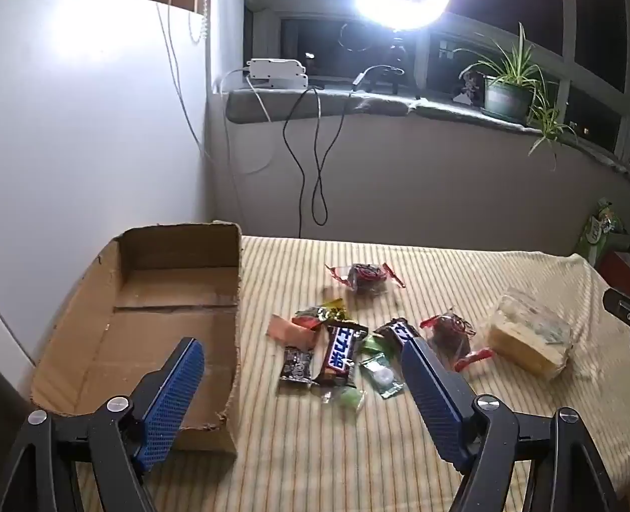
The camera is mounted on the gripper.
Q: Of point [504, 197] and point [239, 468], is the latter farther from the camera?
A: No.
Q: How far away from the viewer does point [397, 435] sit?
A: ~214 millimeters.
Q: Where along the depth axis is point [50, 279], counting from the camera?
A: ~236 millimeters.
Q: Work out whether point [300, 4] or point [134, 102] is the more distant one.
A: Point [300, 4].
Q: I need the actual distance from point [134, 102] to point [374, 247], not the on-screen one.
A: ~419 millimeters.
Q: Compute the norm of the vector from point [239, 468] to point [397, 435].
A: ~127 millimeters.
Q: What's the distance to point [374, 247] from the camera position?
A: ~445 millimeters.
